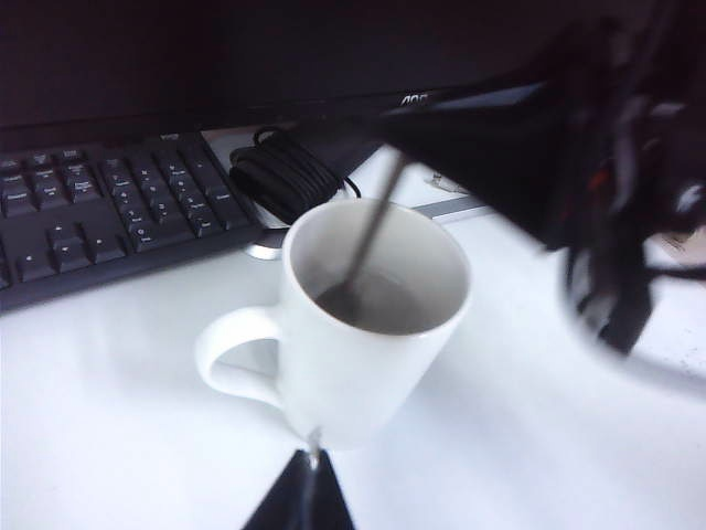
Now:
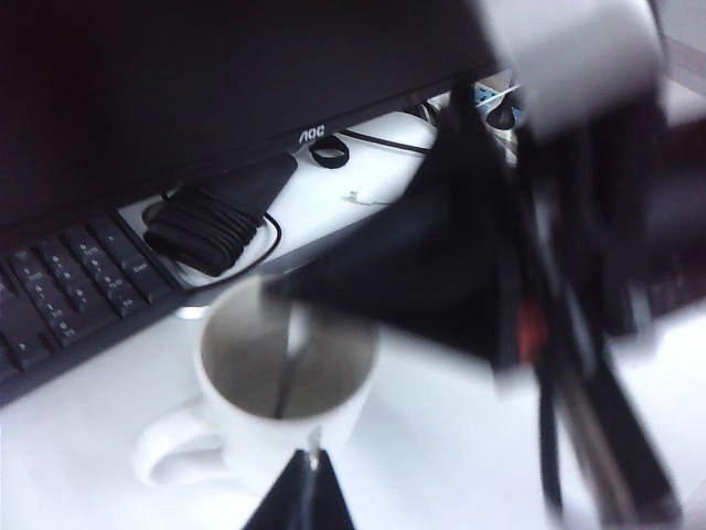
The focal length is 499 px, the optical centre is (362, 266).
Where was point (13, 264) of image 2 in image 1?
[103, 169]
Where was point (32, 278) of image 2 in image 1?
[119, 185]
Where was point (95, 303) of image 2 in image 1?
[174, 219]
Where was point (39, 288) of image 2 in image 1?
[124, 195]
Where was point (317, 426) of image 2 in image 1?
[400, 344]
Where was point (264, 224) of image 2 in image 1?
[344, 188]
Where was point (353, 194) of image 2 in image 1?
[436, 179]
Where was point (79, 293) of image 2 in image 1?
[162, 207]
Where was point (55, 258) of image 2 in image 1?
[144, 172]
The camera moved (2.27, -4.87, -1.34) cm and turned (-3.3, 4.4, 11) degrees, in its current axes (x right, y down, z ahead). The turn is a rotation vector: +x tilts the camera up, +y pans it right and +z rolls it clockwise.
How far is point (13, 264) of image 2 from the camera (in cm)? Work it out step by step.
Match in image 1: (103, 169)
Lens distortion: small
Without the rotation = (103, 169) rotated by (3.3, -4.4, -11) degrees = (32, 192)
Shift in y = 192 − 264 = -72 px
Pixels from centre = 192 − 266 = -74 px
Depth = (focal length × move down − pixels from centre × move ahead) / shift = (499 × (-4.87) − (-74) × (-1.34)) / (-72) = (-2430.13 − 99.16) / (-72) = -2529.29 / (-72) = 35.1 cm
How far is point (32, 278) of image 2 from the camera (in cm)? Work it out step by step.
Match in image 1: (119, 185)
Lens distortion: small
Without the rotation = (119, 185) rotated by (3.3, -4.4, -11) degrees = (53, 206)
Shift in y = 206 − 278 = -72 px
Pixels from centre = 206 − 266 = -60 px
Depth = (focal length × move down − pixels from centre × move ahead) / shift = (499 × (-4.87) − (-60) × (-1.34)) / (-72) = (-2430.13 − 80.4) / (-72) = -2510.53 / (-72) = 34.9 cm
